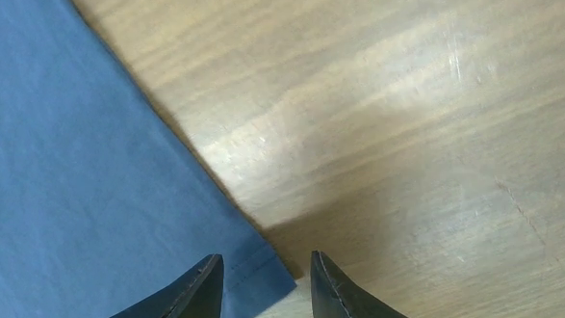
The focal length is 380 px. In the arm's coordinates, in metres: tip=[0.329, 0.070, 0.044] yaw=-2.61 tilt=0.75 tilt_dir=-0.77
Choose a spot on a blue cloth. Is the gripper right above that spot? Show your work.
Blue cloth: pixel (94, 209)
Going straight down, the gripper lands at: (277, 250)
Gap right in the image ≈ -0.091 m
Gap up in the image ≈ 0.017 m
Image right, in the arm's axes = (cos(yaw), sin(yaw)) = (cos(-2.61), sin(-2.61)) = (-0.862, -0.507)
Image up, in the arm's axes = (-sin(yaw), cos(yaw)) = (0.507, -0.862)
Move = gap right × image right + gap up × image up = -0.091 × (-0.862, -0.507) + 0.017 × (0.507, -0.862) = (0.087, 0.031) m
Target = tip + move = (0.329, 0.070) + (0.087, 0.031) = (0.416, 0.101) m
Distance to move = √(0.087² + 0.031²) = 0.092 m
Lined up (within 0.02 m)? 0.092 ≥ 0.02, so no
